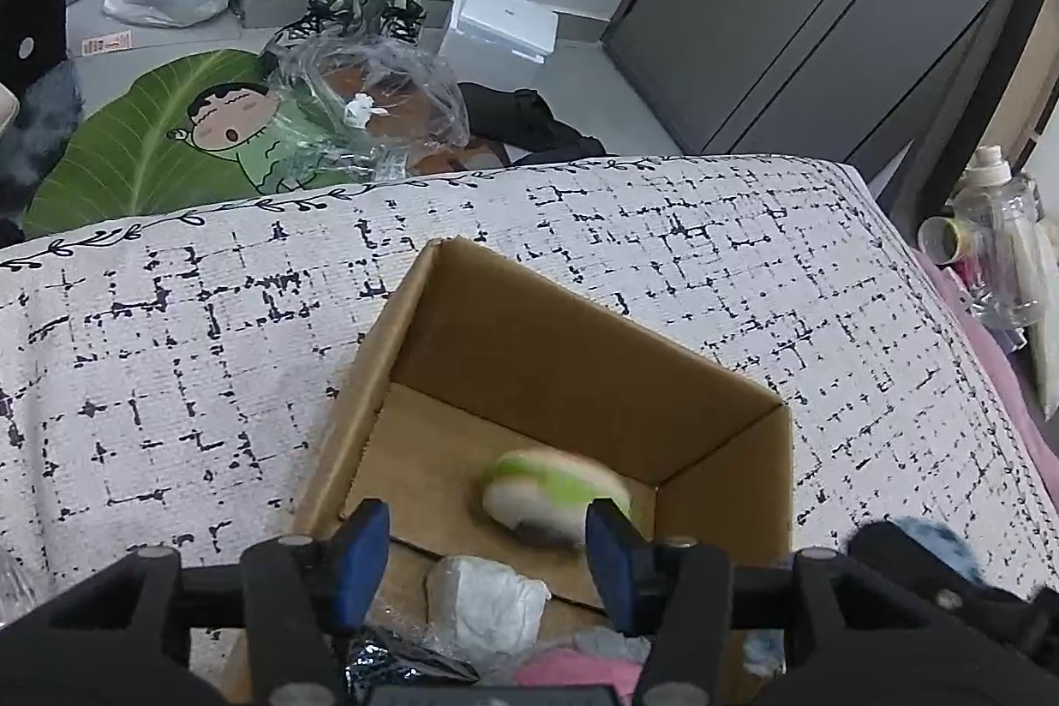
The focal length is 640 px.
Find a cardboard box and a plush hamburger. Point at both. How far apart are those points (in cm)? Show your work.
Cardboard box: at (557, 338), depth ≈ 23.8 cm
Plush hamburger: at (553, 494), depth ≈ 24.3 cm
Offset in the image plane ≈ 6.0 cm
Depth offset = 24.3 − 23.8 = 0.5 cm
Straight-line distance = √(offset in the image plane² + depth offset²) = √(6.0² + 0.5²) = 6.0 cm
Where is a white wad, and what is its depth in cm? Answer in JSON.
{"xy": [488, 600], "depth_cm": 22.0}
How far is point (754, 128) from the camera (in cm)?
120.4
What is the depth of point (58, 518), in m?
0.195
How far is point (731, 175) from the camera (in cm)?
46.6
